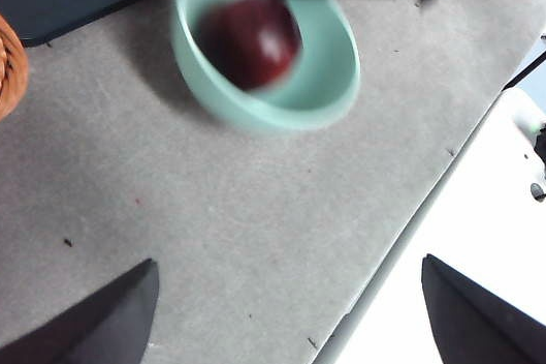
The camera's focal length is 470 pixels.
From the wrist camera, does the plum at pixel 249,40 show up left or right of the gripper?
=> Left.
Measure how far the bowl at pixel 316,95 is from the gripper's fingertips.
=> 22.7 cm.
